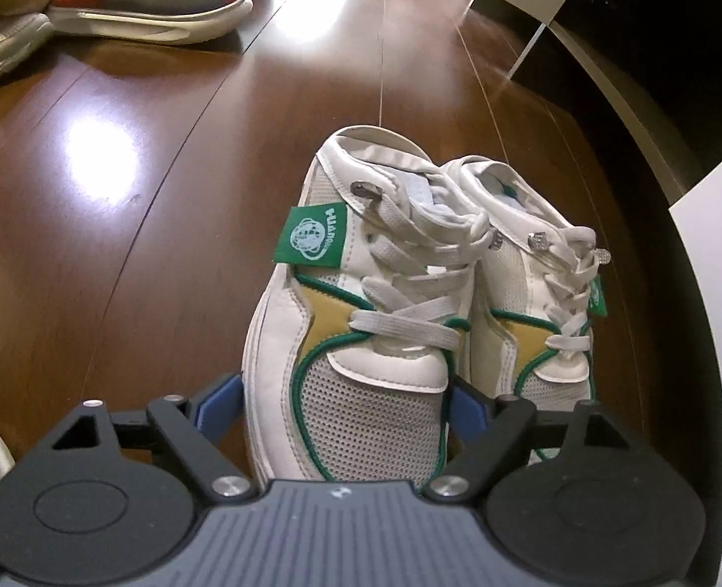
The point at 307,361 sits 115 mm from the camera.
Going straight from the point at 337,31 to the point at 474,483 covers 455 mm.
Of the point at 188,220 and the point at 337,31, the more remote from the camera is the point at 337,31.
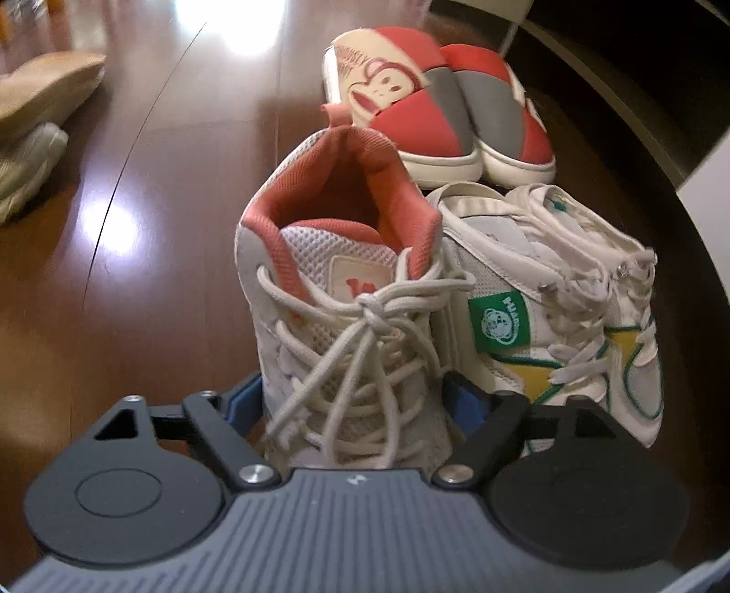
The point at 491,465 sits 62 mm from the camera.
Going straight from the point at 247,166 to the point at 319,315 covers 210 mm.
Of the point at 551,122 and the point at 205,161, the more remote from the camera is the point at 551,122.
